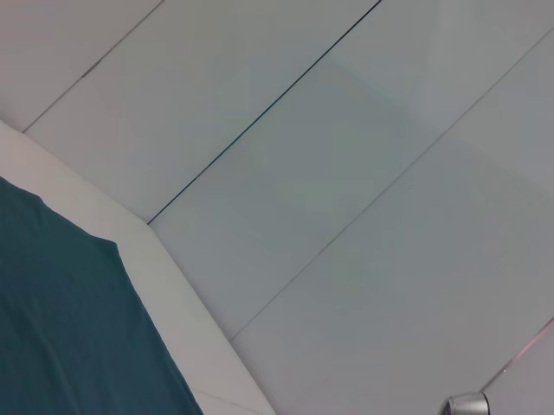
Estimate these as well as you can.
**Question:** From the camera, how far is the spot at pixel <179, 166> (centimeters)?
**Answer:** It's about 122.0 cm away.

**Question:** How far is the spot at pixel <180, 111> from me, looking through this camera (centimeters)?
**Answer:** About 113.2 cm from the camera.

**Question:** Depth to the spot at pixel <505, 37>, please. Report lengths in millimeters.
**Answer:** Estimated at 1092 mm.

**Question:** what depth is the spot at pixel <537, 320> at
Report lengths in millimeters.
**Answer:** It's about 855 mm away.

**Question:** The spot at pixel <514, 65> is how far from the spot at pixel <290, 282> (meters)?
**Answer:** roughly 0.623 m

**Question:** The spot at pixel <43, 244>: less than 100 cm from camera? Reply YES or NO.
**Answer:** YES

